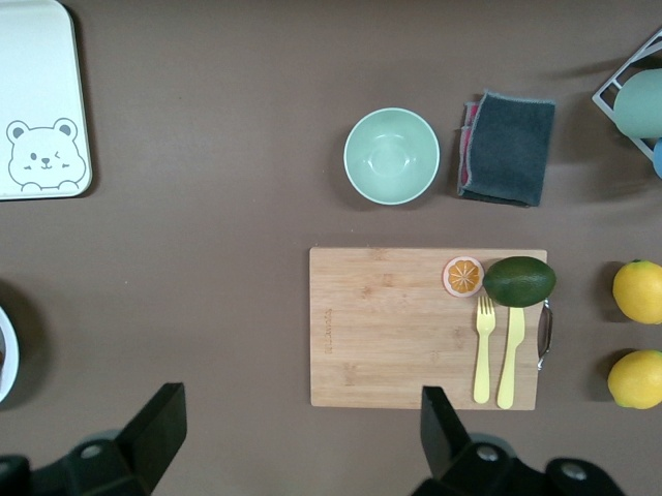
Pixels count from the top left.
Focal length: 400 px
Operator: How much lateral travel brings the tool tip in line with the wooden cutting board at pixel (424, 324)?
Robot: Right 14.4 cm
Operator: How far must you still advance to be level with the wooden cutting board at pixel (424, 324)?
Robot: Approx. 39.6 cm
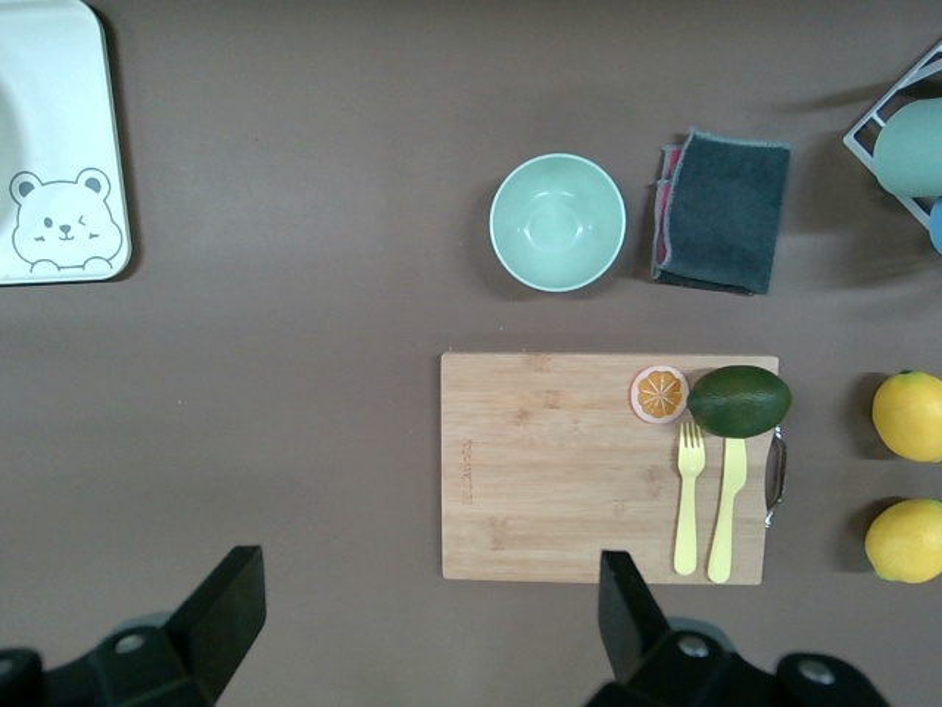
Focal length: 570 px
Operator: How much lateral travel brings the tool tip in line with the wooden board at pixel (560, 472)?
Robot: Right 10.0 cm
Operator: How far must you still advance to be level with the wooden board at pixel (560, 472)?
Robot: Approx. 39.9 cm
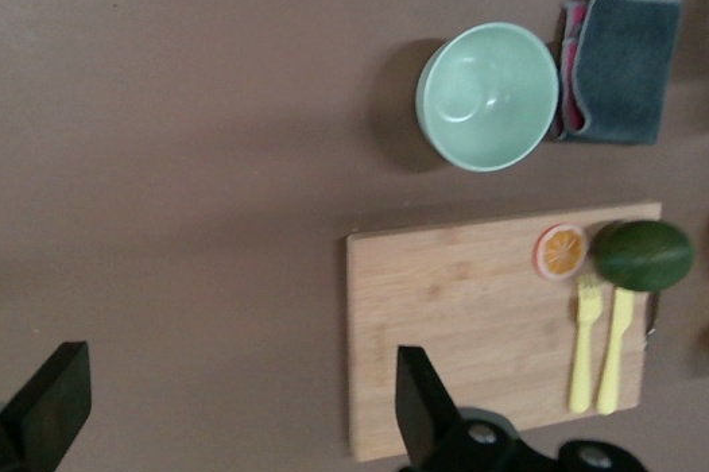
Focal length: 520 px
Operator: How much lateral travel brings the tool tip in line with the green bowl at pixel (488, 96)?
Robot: Right 19.7 cm
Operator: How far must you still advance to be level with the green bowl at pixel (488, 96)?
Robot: Approx. 30.9 cm
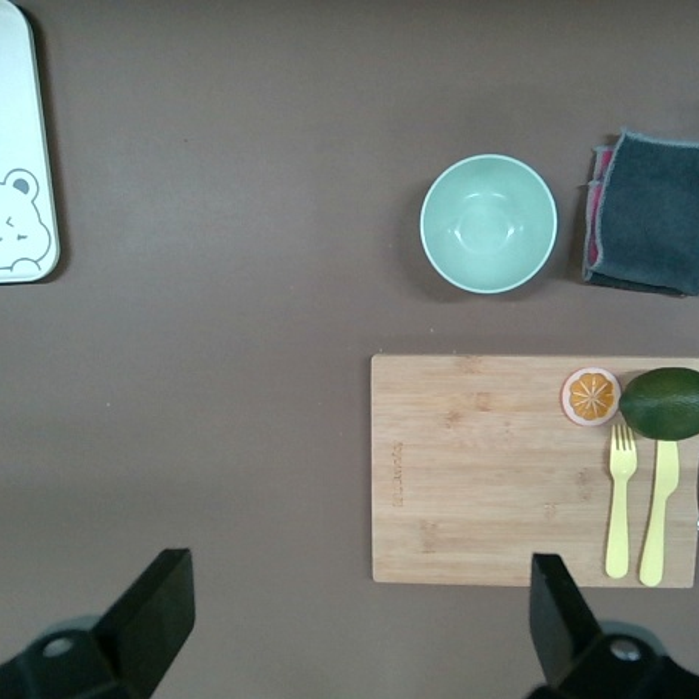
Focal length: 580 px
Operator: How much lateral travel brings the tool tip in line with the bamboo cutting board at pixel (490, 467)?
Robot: Right 10.0 cm
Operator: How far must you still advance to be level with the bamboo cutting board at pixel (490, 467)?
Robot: Approx. 39.8 cm
